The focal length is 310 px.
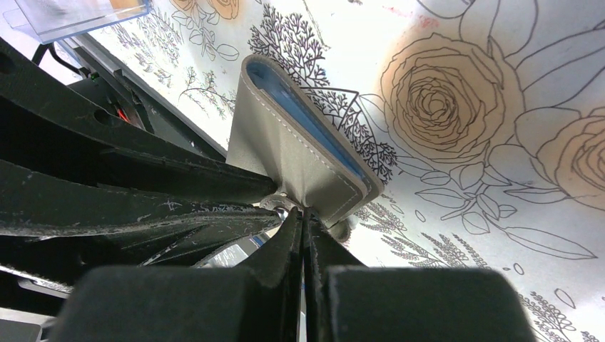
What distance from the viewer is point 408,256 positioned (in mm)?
137

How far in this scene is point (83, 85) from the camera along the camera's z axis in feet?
1.217

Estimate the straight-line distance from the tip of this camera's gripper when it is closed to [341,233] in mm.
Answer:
27

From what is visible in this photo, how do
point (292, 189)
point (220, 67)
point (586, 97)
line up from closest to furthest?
point (586, 97)
point (292, 189)
point (220, 67)

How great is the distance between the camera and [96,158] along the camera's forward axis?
116 mm

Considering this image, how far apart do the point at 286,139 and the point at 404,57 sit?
58mm

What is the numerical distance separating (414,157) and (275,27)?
0.073 meters

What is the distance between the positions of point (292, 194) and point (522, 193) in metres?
0.091

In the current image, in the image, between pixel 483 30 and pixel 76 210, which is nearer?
pixel 483 30

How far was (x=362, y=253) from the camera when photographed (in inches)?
6.45

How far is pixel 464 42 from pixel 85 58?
0.466 metres

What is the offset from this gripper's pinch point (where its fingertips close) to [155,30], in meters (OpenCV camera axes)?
(-0.101, -0.116, 0.058)

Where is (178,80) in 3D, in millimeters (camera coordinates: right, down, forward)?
(-94, -69, 227)

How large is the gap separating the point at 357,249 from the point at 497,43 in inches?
4.72

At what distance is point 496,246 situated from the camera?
100 millimetres

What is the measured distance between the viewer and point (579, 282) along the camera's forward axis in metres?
0.086

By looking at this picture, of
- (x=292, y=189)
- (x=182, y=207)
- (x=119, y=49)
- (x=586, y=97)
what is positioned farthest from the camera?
(x=119, y=49)

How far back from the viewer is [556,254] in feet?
0.282

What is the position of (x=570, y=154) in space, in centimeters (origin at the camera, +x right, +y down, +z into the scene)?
(6.1, -0.5, 7.1)

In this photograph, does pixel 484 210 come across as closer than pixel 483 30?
No

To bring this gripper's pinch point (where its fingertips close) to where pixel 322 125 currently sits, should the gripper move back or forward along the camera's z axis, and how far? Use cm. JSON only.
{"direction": "back", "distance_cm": 2.5}

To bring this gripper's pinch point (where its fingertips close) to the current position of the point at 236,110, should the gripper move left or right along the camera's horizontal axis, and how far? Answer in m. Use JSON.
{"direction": "left", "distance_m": 0.031}

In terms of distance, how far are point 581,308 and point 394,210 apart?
6.3cm

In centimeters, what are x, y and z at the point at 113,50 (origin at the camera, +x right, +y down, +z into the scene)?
(-19.8, -12.8, 31.5)

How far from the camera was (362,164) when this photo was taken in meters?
0.122

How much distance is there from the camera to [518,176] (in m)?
0.082
